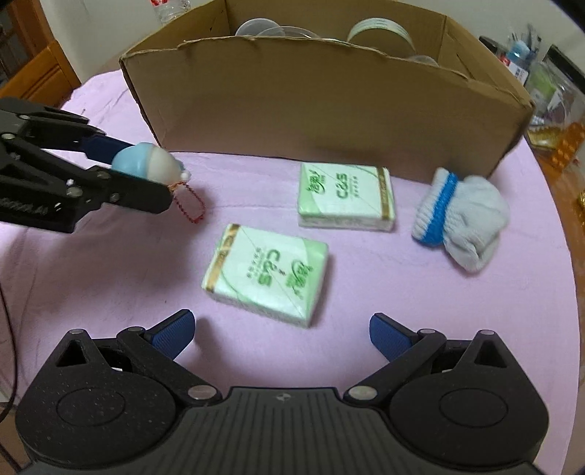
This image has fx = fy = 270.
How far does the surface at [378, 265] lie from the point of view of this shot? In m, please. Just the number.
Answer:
0.167
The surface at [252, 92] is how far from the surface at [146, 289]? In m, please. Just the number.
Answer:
0.149
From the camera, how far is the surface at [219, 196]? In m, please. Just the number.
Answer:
0.199
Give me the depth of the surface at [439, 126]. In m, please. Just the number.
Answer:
0.140
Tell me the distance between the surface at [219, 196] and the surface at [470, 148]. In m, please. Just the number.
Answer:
0.187
